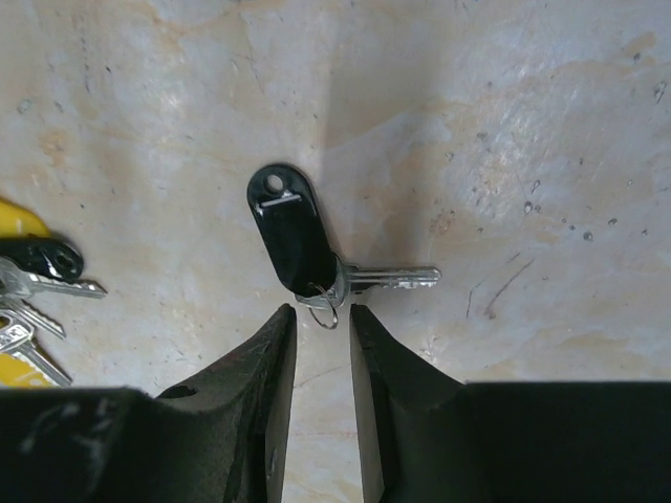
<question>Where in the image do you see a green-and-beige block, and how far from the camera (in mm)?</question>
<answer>I can't find the green-and-beige block in this picture.</answer>
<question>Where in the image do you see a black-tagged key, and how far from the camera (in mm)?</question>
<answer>(290, 236), 139 millimeters</answer>
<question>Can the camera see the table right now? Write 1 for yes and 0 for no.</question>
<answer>1</answer>
